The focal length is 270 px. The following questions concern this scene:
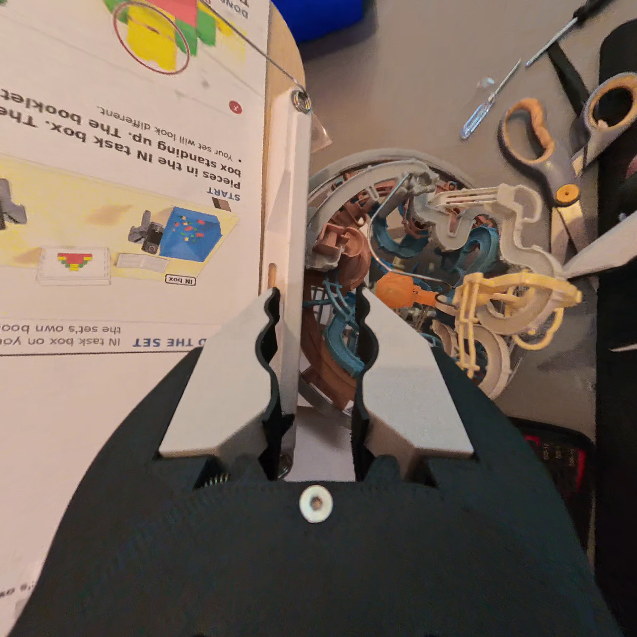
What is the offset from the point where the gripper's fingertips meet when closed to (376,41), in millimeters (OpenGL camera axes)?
(69, 314, -166)

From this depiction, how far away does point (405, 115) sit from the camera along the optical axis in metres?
0.31

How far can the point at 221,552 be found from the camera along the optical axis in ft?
0.14

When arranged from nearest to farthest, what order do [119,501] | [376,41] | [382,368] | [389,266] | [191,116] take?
[119,501] → [382,368] → [191,116] → [389,266] → [376,41]

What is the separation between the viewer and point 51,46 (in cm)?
10.4

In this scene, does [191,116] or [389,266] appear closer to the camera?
[191,116]

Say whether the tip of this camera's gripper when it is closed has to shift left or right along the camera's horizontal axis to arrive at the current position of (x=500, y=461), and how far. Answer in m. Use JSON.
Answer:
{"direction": "right", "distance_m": 0.041}

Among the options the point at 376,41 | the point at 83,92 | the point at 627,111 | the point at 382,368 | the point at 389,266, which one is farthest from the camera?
the point at 376,41

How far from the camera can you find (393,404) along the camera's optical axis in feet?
0.24

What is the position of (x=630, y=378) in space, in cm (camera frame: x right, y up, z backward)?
(27.1, -5.2, -23.2)

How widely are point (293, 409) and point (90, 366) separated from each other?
0.299 ft

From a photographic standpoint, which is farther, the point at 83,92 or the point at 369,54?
the point at 369,54

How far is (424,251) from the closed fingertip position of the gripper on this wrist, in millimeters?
108

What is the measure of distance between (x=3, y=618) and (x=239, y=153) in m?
0.21

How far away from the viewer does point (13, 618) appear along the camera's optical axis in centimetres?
9.6

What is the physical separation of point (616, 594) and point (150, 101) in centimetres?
48.3

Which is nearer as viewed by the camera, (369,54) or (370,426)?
(370,426)

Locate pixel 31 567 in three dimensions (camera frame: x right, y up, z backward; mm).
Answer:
(-106, -91, -98)

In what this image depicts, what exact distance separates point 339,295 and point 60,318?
13.6cm

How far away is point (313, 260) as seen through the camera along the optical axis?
0.559 ft

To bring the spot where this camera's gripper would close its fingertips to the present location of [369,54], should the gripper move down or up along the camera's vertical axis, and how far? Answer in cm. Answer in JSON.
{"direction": "up", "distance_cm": 29.9}

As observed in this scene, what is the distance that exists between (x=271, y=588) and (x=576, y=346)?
13.17 inches

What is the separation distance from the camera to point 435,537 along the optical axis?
0.148ft

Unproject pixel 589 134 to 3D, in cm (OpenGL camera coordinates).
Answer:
(24.9, 16.8, -24.5)

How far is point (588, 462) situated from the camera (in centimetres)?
24.2

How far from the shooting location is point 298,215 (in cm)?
14.2
